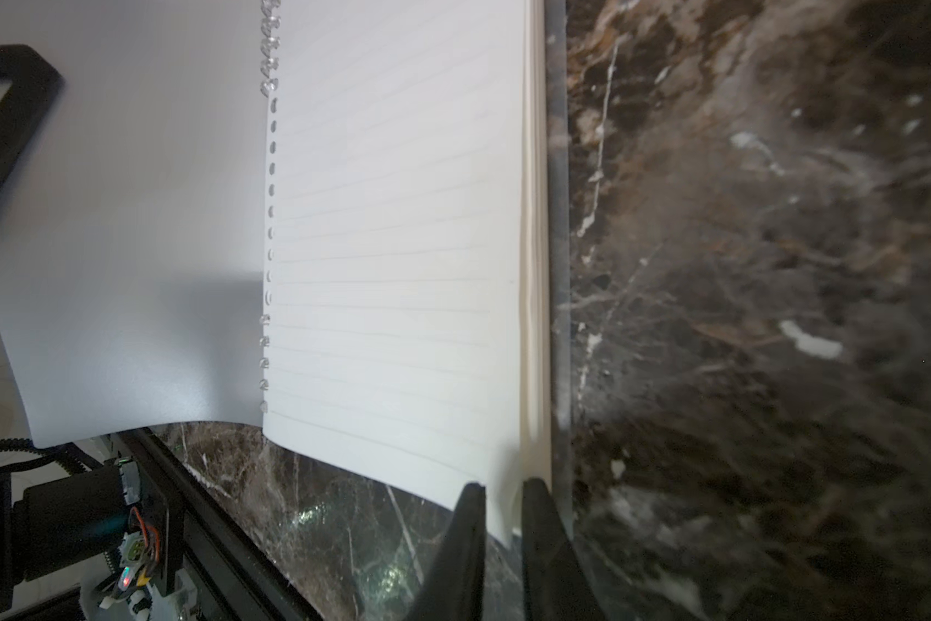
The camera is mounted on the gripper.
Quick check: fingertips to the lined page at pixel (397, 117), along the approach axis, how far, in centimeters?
7.7 cm
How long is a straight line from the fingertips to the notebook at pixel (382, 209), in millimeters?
96 mm
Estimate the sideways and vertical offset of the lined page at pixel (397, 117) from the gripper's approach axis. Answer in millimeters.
left: 38 mm / up: 80 mm
